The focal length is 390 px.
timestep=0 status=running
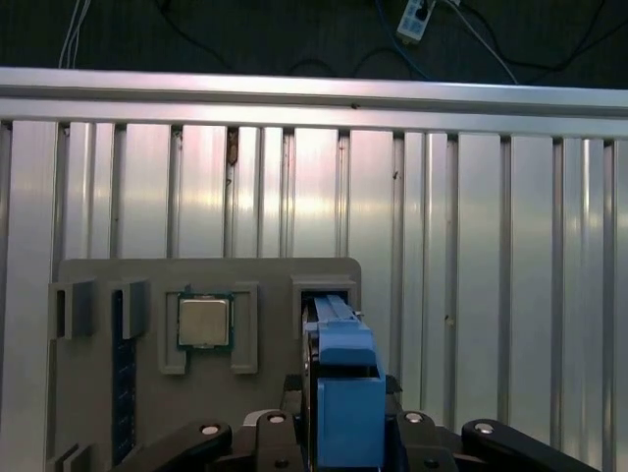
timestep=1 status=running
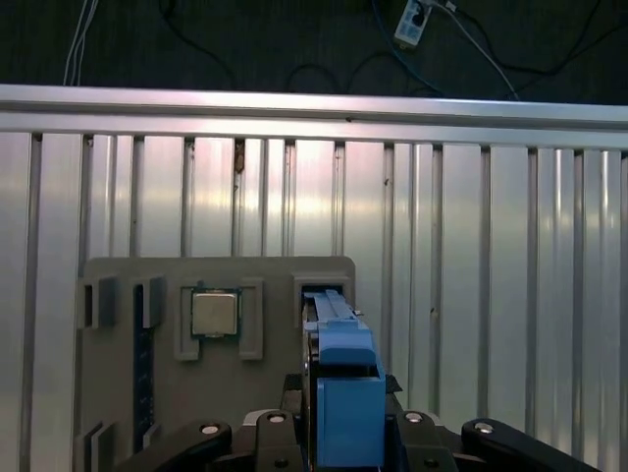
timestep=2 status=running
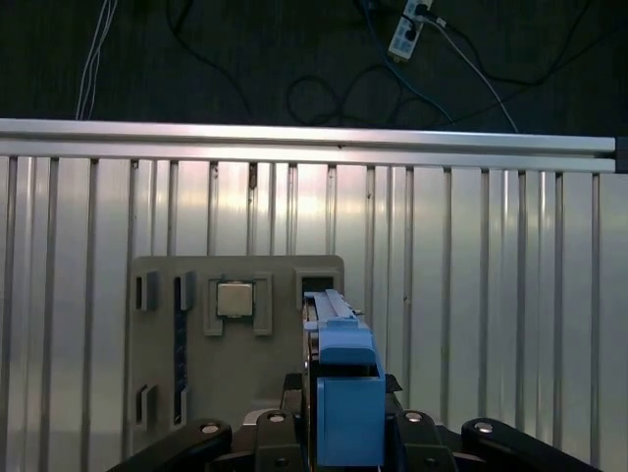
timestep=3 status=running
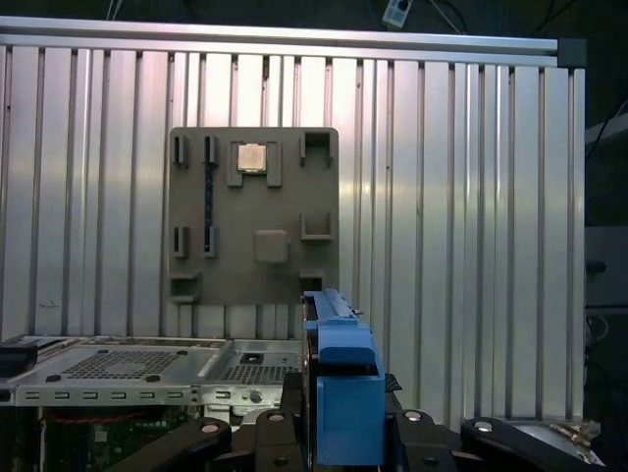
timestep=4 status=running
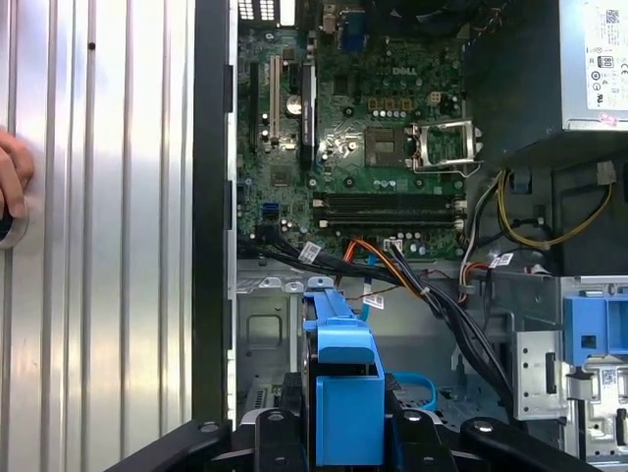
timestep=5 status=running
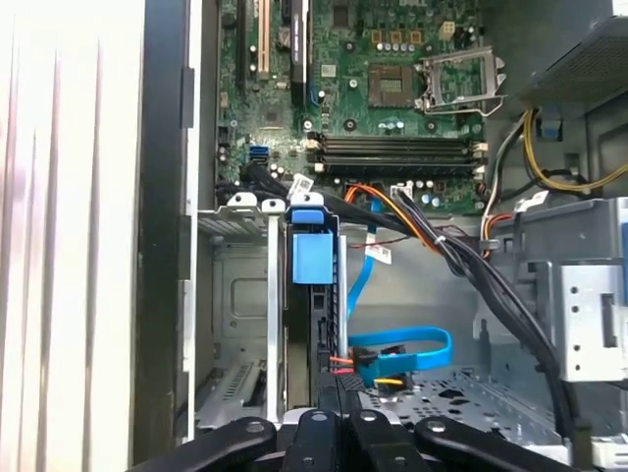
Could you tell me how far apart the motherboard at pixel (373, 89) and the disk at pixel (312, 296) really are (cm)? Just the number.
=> 23.3
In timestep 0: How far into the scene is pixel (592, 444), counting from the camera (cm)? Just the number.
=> 27.9
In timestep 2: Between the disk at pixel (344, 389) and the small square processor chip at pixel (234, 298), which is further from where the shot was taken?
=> small square processor chip
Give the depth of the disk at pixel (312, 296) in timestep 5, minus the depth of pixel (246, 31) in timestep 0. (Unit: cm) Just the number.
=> -91.3
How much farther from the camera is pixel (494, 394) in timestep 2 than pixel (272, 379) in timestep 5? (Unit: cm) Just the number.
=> 19.3
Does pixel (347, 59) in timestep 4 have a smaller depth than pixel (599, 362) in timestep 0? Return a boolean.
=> False
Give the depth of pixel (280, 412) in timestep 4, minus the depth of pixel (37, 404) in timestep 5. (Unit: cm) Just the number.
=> -22.9
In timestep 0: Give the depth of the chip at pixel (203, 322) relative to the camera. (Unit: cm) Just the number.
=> 25.3
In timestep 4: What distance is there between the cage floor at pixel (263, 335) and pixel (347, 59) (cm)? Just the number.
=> 30.7
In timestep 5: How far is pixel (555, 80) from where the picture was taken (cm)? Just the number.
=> 29.7
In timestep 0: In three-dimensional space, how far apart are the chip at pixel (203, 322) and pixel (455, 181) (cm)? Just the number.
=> 20.4
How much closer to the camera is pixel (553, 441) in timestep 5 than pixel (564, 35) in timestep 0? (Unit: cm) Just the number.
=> 95.7
